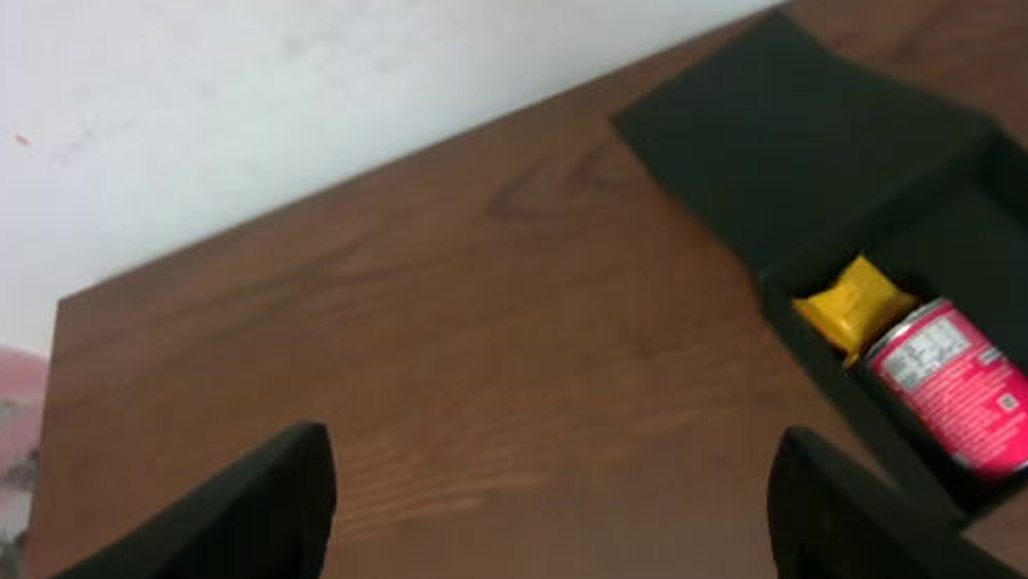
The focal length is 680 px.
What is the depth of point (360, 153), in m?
0.734
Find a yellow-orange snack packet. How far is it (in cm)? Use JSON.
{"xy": [855, 310], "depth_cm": 48.6}
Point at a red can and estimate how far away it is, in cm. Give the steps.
Pixel: (985, 408)
Opposite edges: (932, 429), (1004, 356)
Apparent size = √((1004 - 932)² + (429 - 356)²) = 103 px
Physical size ≈ 6.3 cm
Distance = focal length × physical size / apparent size = 680 × 6.3 / 103 = 41.6 cm
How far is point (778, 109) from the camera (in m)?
0.584
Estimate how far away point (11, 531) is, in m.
0.845
